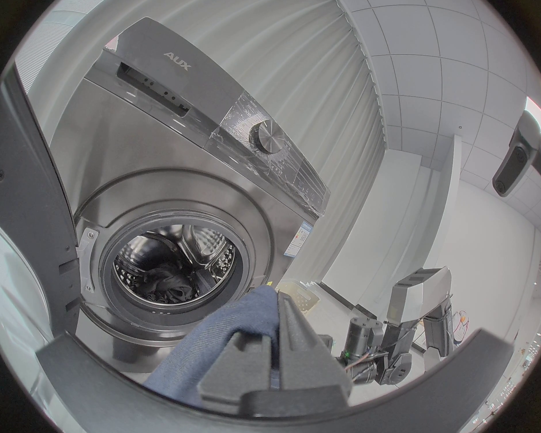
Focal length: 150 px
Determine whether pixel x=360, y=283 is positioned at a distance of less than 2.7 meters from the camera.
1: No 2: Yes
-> 2
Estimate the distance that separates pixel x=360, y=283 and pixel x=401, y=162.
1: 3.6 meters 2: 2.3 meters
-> 2
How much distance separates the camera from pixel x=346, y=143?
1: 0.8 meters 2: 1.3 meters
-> 2
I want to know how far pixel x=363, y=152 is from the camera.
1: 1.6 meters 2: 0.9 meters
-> 1
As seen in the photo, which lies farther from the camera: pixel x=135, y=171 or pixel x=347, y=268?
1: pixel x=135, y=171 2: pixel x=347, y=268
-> 2
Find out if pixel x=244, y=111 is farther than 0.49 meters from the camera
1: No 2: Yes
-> 1
